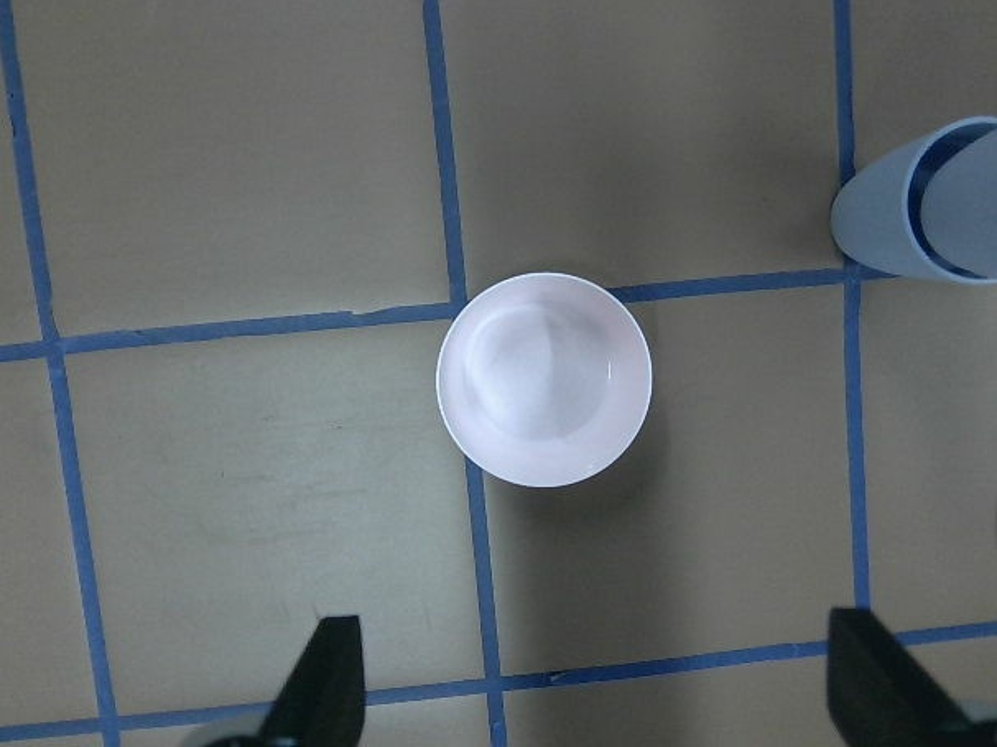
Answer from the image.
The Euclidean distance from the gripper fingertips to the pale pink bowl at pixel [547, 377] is 30.6 cm.
